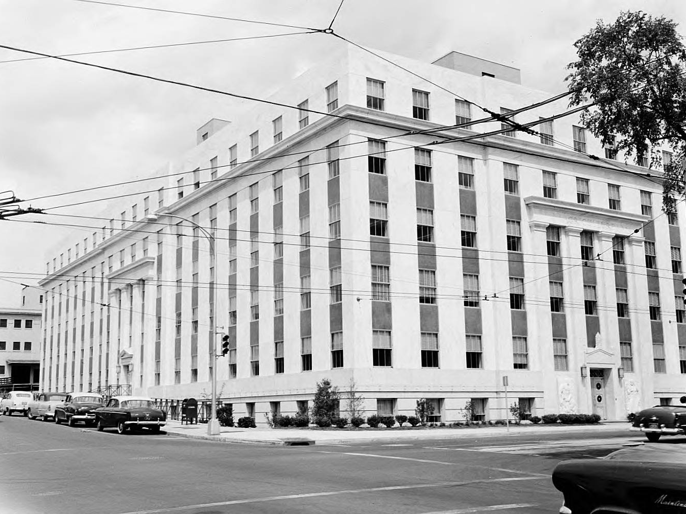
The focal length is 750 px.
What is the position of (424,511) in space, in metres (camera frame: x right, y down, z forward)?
(1.23, 3.82, 11.22)

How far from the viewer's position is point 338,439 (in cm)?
3108

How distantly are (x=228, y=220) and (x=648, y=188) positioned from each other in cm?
3135

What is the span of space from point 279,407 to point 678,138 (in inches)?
1235

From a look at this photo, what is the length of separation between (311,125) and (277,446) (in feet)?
75.0

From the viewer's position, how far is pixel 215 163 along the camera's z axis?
57999 millimetres

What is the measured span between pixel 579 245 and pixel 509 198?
20.9ft

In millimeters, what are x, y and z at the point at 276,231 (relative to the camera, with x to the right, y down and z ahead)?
(-4406, -1726, 49687)

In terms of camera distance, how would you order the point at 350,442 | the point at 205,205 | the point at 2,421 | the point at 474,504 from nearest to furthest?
the point at 474,504 → the point at 350,442 → the point at 2,421 → the point at 205,205

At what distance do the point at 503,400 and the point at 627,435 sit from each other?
43.3 feet

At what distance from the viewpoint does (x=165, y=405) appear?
53687mm

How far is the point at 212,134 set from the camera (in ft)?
209

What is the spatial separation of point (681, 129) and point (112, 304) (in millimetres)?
62769

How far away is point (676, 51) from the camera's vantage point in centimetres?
2044

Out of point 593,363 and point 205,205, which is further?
point 205,205

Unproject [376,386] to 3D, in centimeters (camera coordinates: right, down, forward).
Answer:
(185, 706, 4084)

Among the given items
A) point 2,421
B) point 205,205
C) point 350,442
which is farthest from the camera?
point 205,205

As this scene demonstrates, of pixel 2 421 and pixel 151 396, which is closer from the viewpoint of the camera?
pixel 2 421

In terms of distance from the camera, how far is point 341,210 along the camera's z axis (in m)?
43.1

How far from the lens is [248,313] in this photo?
52.0 metres

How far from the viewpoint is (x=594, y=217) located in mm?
51407

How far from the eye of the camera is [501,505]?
11977 mm

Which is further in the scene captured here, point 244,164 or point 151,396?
point 151,396
